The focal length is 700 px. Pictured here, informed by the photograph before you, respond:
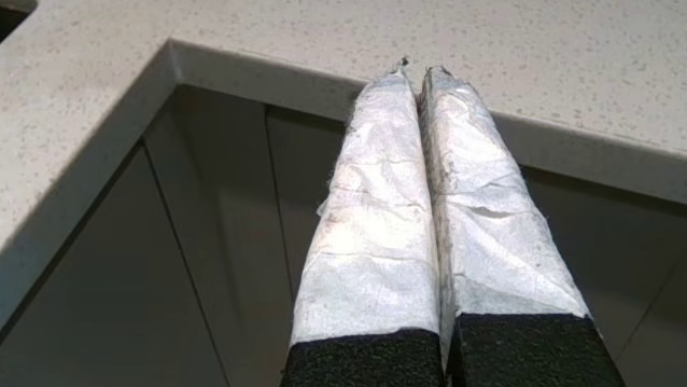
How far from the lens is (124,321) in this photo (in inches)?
21.27

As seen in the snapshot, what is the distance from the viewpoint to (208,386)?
30.27 inches

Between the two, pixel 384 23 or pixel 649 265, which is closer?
pixel 384 23

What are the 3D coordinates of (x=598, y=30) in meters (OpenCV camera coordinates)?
(0.166, -0.106, 0.448)

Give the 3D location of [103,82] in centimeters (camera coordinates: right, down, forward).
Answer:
(-14.8, -6.9, 43.1)

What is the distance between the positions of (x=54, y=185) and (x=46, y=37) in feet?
0.416

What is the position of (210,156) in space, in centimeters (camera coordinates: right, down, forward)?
(-11.0, -3.1, 58.3)

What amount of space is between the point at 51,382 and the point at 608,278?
15.29 inches

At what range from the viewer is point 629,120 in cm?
40.0

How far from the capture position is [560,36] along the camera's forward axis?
44.5cm

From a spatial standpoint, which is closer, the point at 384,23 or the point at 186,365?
the point at 384,23

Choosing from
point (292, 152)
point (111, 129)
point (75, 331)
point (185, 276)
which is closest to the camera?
point (111, 129)

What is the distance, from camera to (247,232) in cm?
66.3

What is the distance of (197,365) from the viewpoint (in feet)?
2.355

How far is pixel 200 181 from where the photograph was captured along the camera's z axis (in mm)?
613

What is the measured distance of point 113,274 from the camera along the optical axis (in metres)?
0.508

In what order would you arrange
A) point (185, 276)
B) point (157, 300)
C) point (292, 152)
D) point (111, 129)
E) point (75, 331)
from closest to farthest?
point (111, 129) < point (75, 331) < point (292, 152) < point (157, 300) < point (185, 276)

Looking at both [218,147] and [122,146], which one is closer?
[122,146]

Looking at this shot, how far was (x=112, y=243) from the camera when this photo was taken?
496mm

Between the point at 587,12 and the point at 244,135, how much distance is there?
0.262m

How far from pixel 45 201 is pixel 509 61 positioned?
28.2 cm

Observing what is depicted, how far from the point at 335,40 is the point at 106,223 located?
0.647ft

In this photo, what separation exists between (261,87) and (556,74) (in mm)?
187
